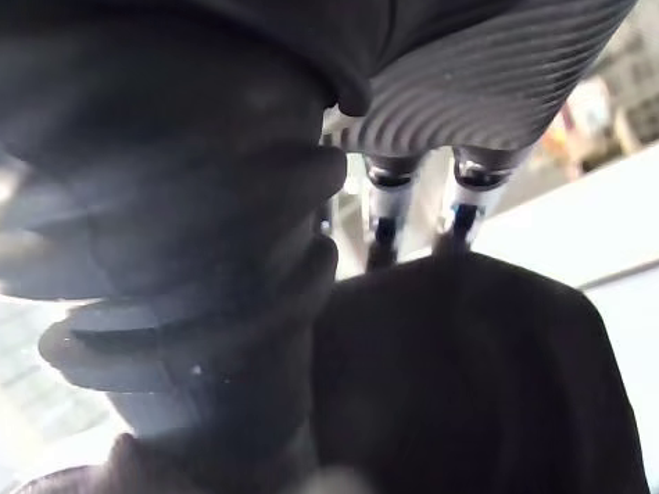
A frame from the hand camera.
Input: What's the depth of the spot at (568, 294) in this frame? In cm, please. Leave out the unit.
Output: 10.9
Input: Where along the depth axis is the spot at (500, 100), counting from the camera? In cm, please. Leave out the unit.
Output: 8.4
Input: Which one is less deep in the scene, the spot at (293, 468) or the spot at (329, 404)?
Output: spot at (293, 468)
